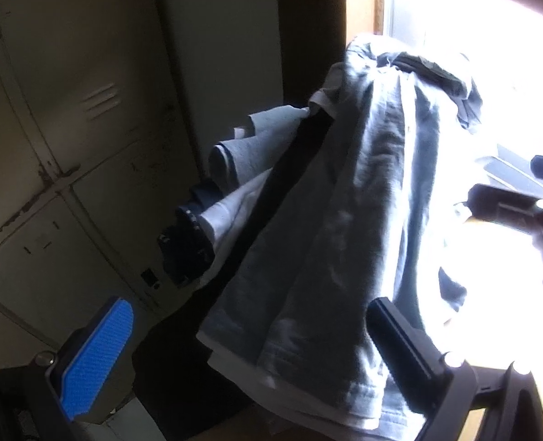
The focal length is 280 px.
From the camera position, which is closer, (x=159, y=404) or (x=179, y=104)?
(x=159, y=404)

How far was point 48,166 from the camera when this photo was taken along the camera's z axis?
39.9 cm

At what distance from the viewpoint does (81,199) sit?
484mm

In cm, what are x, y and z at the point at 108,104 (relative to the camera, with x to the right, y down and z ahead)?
(-31.8, -23.2, 45.0)

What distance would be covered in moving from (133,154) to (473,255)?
62.0 centimetres

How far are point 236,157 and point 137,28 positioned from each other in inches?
18.28

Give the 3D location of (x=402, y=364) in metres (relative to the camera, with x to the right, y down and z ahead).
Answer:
(0.043, 0.045, 0.074)

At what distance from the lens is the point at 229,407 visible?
142 mm

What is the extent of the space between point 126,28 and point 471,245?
2.108 ft

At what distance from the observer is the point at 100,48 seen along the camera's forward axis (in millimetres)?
379

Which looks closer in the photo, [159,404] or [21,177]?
[159,404]

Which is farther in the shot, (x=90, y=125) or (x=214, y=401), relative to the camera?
(x=90, y=125)

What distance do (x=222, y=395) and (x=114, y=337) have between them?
0.097 metres

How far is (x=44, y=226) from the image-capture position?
1.413 feet

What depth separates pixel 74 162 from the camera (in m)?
0.441

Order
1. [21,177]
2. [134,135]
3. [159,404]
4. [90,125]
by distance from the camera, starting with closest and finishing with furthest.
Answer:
[159,404] < [21,177] < [90,125] < [134,135]

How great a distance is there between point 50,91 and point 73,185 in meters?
0.198

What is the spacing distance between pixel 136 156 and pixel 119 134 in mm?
69

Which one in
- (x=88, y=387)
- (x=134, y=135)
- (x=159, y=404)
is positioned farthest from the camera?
(x=134, y=135)

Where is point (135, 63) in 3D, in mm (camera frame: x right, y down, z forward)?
(-269, -321, 452)

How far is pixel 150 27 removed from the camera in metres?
0.433

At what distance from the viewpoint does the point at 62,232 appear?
0.468 m

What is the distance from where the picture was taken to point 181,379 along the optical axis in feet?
0.504
